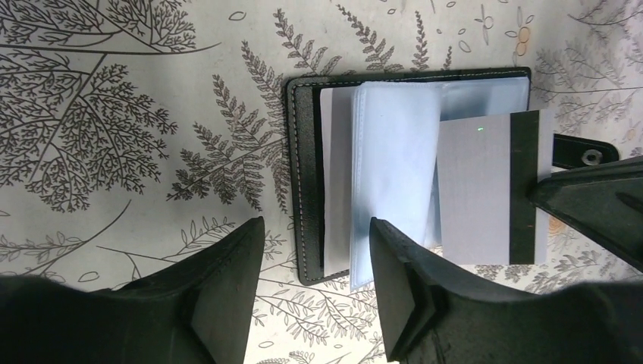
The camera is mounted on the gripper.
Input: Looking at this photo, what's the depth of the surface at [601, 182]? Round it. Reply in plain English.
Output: Around 15cm.
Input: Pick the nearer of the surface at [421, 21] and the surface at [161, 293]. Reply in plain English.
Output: The surface at [161, 293], it seems.
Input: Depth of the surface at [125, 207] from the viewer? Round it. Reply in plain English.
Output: Approximately 13cm.
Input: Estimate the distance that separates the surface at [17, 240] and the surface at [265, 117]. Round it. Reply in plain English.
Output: Close to 10cm.
